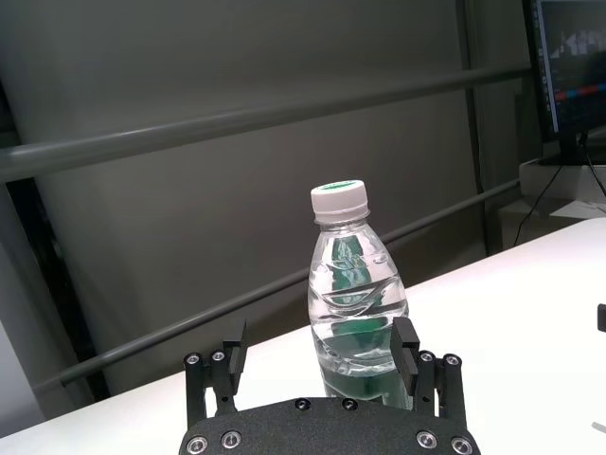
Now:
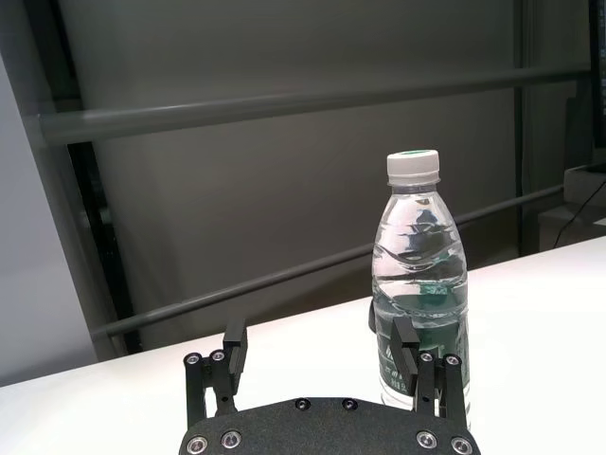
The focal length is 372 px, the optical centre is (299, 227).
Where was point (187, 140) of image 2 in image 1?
[137, 167]
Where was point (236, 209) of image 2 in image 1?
[196, 232]
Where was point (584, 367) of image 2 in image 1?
[542, 374]
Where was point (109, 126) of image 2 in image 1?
[46, 161]
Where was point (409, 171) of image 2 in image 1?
[335, 207]
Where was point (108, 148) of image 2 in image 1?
[52, 181]
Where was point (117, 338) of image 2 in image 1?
[76, 385]
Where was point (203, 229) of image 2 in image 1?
[162, 257]
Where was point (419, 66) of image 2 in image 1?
[371, 74]
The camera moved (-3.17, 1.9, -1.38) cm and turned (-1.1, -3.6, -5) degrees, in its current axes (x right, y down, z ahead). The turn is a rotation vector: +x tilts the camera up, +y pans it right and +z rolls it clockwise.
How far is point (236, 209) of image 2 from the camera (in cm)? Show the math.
In image 1: (196, 232)
Lens distortion: small
Without the rotation = (196, 232) rotated by (1.1, 3.6, 5) degrees = (221, 217)
Disparity in x = 221 - 236 = -15 px
Pixels from centre = 221 - 299 = -78 px
Depth = (focal length · move right - pixels from centre · move ahead) / disparity = (372 · (-3.17) - (-78) · (-1.38)) / (-15) = (-1179.24 - 107.64) / (-15) = -1286.88 / (-15) = 85.8 cm
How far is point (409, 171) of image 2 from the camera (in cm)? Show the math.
In image 1: (335, 207)
Lens distortion: small
Without the rotation = (335, 207) rotated by (1.1, 3.6, 5) degrees = (361, 204)
Disparity in x = 361 - 409 = -48 px
Pixels from centre = 361 - 299 = 62 px
Depth = (focal length · move right - pixels from centre · move ahead) / disparity = (372 · (-3.17) - 62 · (-1.38)) / (-48) = (-1179.24 - (-85.56)) / (-48) = -1093.68 / (-48) = 22.8 cm
